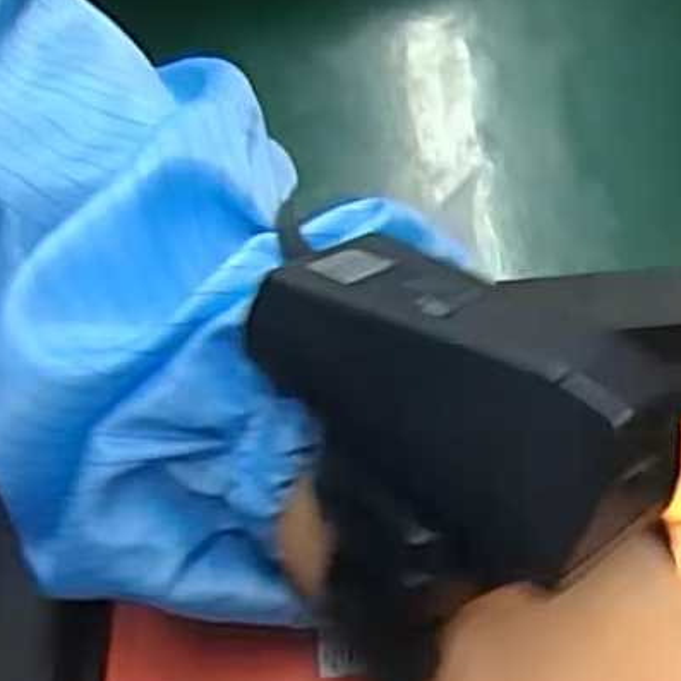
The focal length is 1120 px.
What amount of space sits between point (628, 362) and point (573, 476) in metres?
0.17

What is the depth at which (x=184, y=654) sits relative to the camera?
0.27m

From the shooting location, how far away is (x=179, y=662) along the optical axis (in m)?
0.27

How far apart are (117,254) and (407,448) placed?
0.07m

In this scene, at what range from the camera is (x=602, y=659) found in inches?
7.20

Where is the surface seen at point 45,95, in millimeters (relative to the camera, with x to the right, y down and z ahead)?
(-62, -52, 239)

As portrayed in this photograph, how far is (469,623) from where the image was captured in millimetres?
187

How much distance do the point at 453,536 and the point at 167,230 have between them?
0.275ft

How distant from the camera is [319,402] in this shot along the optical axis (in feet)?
0.59

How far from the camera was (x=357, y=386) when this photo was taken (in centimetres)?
17.4

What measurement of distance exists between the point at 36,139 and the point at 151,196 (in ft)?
0.12

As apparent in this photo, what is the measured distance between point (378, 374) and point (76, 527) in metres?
0.07

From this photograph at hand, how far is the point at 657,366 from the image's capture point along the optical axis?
31.1 cm

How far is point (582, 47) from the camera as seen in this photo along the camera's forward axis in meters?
0.44

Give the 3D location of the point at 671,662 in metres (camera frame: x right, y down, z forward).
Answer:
(0.056, 0.054, 0.186)

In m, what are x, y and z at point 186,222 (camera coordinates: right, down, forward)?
(-0.029, -0.023, 0.214)

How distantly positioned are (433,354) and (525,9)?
33.0 centimetres

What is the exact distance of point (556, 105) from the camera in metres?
0.43
